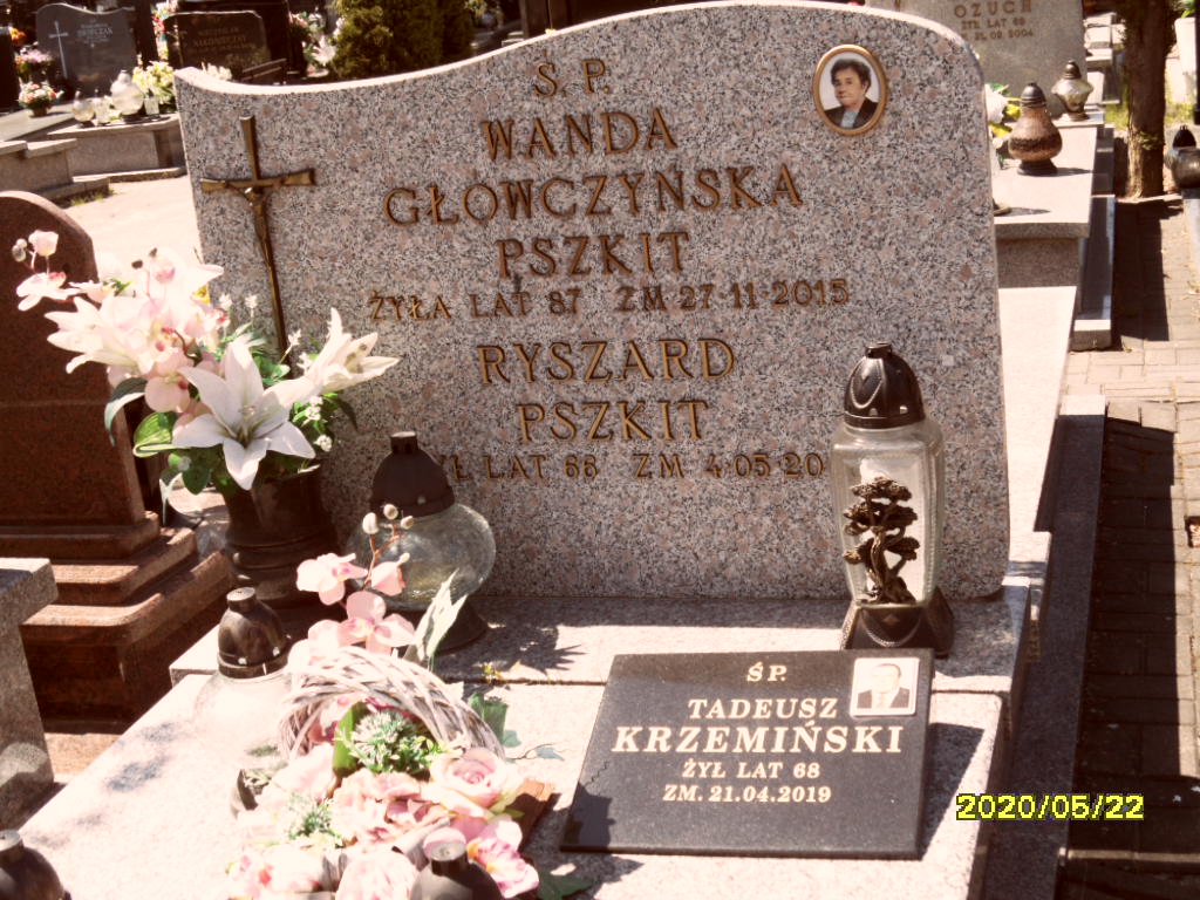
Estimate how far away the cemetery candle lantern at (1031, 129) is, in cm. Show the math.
Opposite edges: (1041, 89), (1022, 174)
Physical span ≈ 22.0 cm
Span in pixels = √((1041 − 1022)² + (174 − 89)²) = 87 px
Focal length ≈ 1730 px
Depth = focal length × physical span / span in pixels = 1730 × 22.0 / 87 = 437.5 cm
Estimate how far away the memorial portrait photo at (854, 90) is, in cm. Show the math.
Opposite edges: (849, 45), (849, 135)
Physical span ≈ 11.6 cm
Span in pixels = 135 − 45 = 90 px
Depth = focal length × physical span / span in pixels = 1730 × 11.6 / 90 = 223.0 cm
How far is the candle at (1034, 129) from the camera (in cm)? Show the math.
Opposite edges: (1041, 88), (1021, 173)
Physical span ≈ 22.0 cm
Span in pixels = √((1041 − 1021)² + (173 − 88)²) = 87 px
Depth = focal length × physical span / span in pixels = 1730 × 22.0 / 87 = 437.5 cm
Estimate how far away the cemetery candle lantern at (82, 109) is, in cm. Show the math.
Opposite edges: (78, 91), (86, 126)
Physical span ≈ 20.1 cm
Span in pixels = √((86 − 78)² + (126 − 91)²) = 36 px
Depth = focal length × physical span / span in pixels = 1730 × 20.1 / 36 = 965.9 cm
